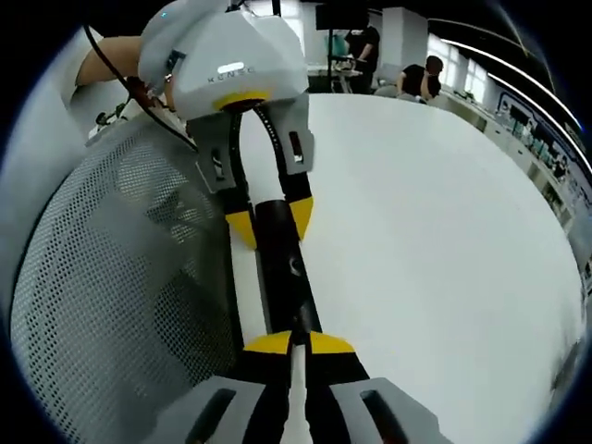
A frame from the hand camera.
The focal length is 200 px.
With the spot at <380, 259> set to zero depth, the spot at <327, 82> sits at 143.3 cm.
Measured from the camera, the spot at <389, 247> is 19.0 cm away.
Between the spot at <401, 252> and the spot at <344, 193>, the one that lies farther from the camera is the spot at <344, 193>.
A string stretched from the spot at <327, 82> to the spot at <417, 230> would measure 218.5 cm.
From the lens, the spot at <461, 266> is about 16.8 cm away.
